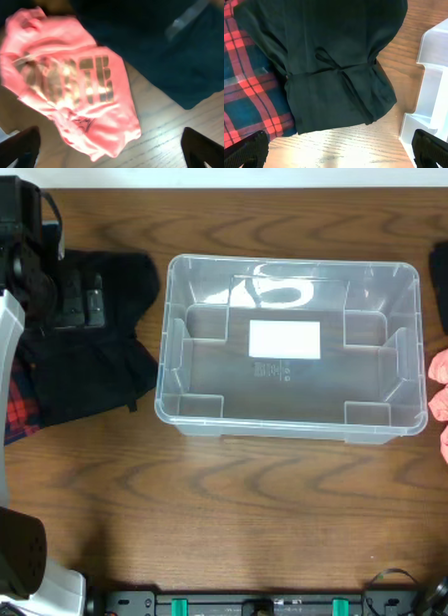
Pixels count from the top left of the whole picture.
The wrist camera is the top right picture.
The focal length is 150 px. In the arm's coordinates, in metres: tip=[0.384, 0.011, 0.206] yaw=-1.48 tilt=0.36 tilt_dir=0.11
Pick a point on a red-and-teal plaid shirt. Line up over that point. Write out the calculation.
Red-and-teal plaid shirt: at (228, 84)
Spot straight below the gripper: (336, 94)
Offset right in the picture ≈ -0.181 m
Offset up in the picture ≈ 0.017 m
Picture right, in the arm's axes = (cos(yaw), sin(yaw)) = (cos(-1.48), sin(-1.48)) = (0.091, -0.996)
Picture up, in the arm's axes = (-sin(yaw), cos(yaw)) = (0.996, 0.091)
Move = offset right * picture right + offset up * picture up = -0.181 * (0.091, -0.996) + 0.017 * (0.996, 0.091) = (0.000, 0.182) m
Goal = tip + move = (0.384, 0.011) + (0.000, 0.182) = (0.384, 0.193) m
Distance to move = sqrt(0.000^2 + 0.182^2) = 0.182 m
Already lined up (within 0.02 m)? 0.182 >= 0.02, so no
